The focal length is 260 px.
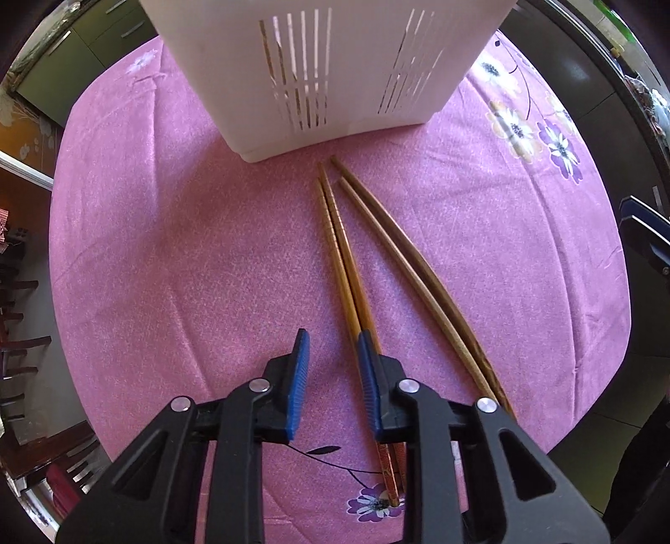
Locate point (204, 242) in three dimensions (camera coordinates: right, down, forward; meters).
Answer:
(-0.074, -0.019, 0.137)

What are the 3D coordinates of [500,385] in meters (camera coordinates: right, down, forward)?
(0.114, 0.075, 0.135)

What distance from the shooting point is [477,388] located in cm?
13.6

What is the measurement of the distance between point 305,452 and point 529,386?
16.6cm

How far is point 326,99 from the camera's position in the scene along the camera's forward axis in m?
0.100

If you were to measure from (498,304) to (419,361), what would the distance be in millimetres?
65

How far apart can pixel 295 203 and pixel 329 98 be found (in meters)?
0.061

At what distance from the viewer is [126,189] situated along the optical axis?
13.7 cm

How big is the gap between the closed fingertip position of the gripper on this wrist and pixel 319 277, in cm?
3.5

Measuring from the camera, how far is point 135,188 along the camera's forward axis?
13.7cm

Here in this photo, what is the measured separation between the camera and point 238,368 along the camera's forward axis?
0.132 metres

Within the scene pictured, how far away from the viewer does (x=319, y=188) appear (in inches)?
5.52

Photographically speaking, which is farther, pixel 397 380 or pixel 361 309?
pixel 361 309

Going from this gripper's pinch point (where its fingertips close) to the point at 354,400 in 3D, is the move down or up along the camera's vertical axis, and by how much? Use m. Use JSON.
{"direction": "down", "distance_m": 0.036}

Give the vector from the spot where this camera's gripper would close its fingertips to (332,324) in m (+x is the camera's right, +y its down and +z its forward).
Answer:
(0.000, -0.008, 0.006)

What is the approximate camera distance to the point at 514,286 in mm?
142

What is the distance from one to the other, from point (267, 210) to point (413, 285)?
0.301 ft

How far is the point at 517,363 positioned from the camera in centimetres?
13.9

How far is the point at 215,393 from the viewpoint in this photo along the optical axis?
0.426 ft

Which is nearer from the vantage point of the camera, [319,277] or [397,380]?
[397,380]

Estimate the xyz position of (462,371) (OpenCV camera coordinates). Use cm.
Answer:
(8.0, 6.0, 13.7)

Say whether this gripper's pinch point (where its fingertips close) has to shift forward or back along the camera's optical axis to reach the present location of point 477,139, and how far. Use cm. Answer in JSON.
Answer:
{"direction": "forward", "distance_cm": 2.0}

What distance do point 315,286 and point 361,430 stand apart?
9.0 cm

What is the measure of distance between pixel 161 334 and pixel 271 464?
4.21 inches
